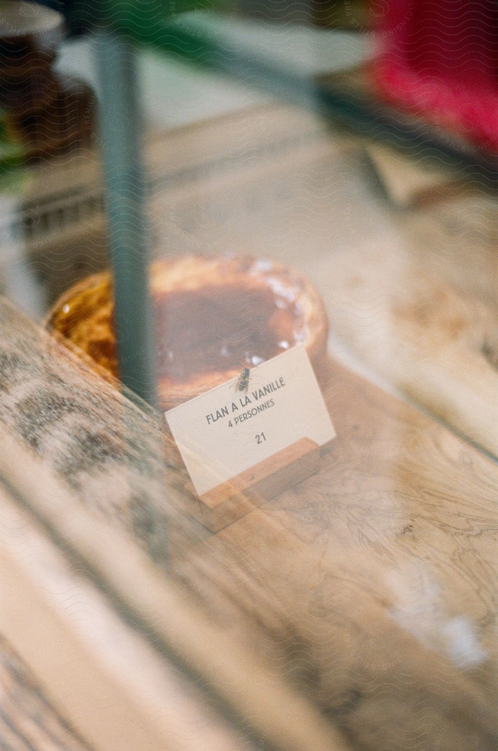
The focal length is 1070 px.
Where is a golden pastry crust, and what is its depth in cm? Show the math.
Position in the image: (202, 321)
Edge pixels: (49, 327), (326, 316)
Apparent size = √((326 − 49)² + (327 − 316)²) = 277 px
Actual size ≈ 17.1 cm
Distance = focal length × actual size / apparent size = 1070 × 17.1 / 277 = 66.1 cm
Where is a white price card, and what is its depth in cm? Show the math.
Position in the image: (251, 420)
Edge pixels: (182, 456), (317, 384)
Apparent size = √((317 − 182)² + (456 − 384)²) = 153 px
Actual size ≈ 8.5 cm
Distance = focal length × actual size / apparent size = 1070 × 8.5 / 153 = 59.4 cm
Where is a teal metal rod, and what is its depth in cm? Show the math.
Position in the image: (127, 210)
Edge pixels: (109, 29), (148, 401)
Apparent size = √((148 − 109)² + (401 − 29)²) = 374 px
Actual size ≈ 24.3 cm
Distance = focal length × actual size / apparent size = 1070 × 24.3 / 374 = 69.5 cm
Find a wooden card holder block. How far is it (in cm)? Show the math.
Position in the image: (254, 486)
Edge pixels: (194, 517), (320, 450)
Apparent size = √((320 − 194)² + (517 − 450)²) = 143 px
Actual size ≈ 7.8 cm
Distance = focal length × actual size / apparent size = 1070 × 7.8 / 143 = 58.4 cm
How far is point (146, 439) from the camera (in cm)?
56.8
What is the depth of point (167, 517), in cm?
55.1
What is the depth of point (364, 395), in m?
0.676
